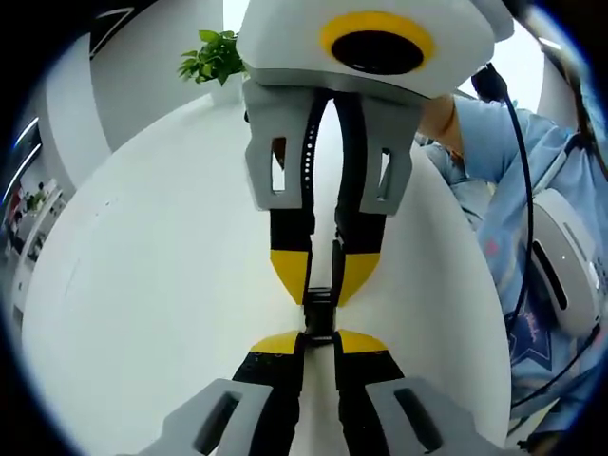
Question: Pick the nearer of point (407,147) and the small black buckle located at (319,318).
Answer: Looks like point (407,147).

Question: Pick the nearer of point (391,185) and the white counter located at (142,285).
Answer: Looks like point (391,185).

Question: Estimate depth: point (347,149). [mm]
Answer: Maybe 94mm.

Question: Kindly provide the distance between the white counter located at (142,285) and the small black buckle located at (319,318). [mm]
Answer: My estimate is 169mm.

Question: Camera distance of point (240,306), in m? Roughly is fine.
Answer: About 0.13m from the camera.

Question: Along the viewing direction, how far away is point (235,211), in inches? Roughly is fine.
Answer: Roughly 8in.

